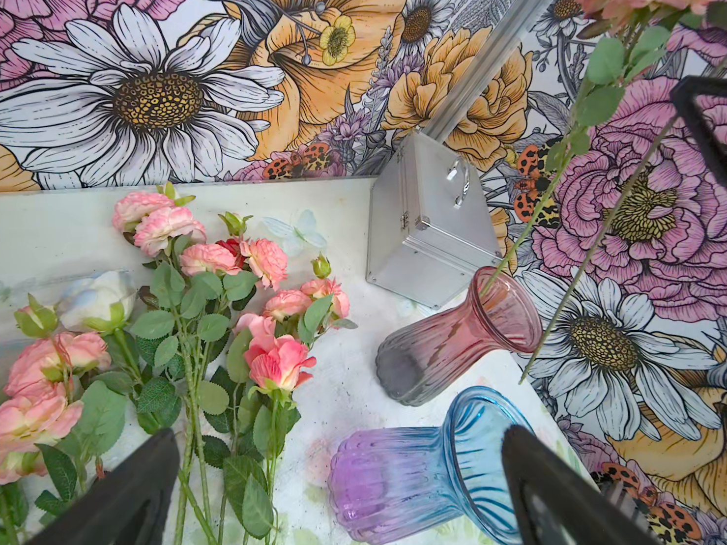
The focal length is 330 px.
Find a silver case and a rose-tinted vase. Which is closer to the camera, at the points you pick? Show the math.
Silver case: at (431, 240), depth: about 50.3 cm
Rose-tinted vase: at (428, 352), depth: about 42.9 cm
Compare the depths: 42.9 < 50.3
Closer: rose-tinted vase
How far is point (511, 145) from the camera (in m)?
0.66
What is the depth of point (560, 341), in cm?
65.2
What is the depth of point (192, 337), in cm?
36.7
